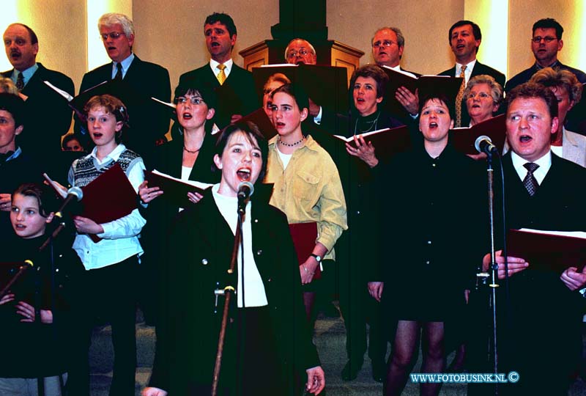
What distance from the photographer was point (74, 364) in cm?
354

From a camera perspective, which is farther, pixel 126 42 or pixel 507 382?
pixel 126 42

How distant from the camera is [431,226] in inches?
137

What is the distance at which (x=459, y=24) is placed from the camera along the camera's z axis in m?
5.59

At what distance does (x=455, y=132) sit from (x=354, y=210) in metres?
0.87

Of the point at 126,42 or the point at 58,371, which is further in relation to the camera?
the point at 126,42

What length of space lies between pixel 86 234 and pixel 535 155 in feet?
7.27

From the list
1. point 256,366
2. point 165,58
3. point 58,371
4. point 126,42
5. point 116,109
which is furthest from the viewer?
point 165,58

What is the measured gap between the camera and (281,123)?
4.09m

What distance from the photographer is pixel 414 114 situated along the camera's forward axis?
459 centimetres

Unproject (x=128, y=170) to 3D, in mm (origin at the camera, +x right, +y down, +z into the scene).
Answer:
(-900, -150, 4023)

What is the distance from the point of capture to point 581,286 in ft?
9.43

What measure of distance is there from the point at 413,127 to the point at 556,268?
6.15ft

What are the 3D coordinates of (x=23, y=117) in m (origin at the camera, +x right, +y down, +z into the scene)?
(-1.63, -0.48, 4.45)

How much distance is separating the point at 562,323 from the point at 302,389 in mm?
1183

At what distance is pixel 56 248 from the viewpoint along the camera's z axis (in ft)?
11.9

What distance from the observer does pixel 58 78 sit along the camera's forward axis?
526cm

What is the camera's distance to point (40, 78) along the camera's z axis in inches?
205

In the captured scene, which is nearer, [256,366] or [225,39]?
[256,366]

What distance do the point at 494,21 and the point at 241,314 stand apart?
6.52m

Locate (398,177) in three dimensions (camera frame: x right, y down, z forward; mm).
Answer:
(516, -102, 3609)

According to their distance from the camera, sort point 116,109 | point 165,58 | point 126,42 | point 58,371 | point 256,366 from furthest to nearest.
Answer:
1. point 165,58
2. point 126,42
3. point 116,109
4. point 58,371
5. point 256,366

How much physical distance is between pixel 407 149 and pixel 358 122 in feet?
2.42
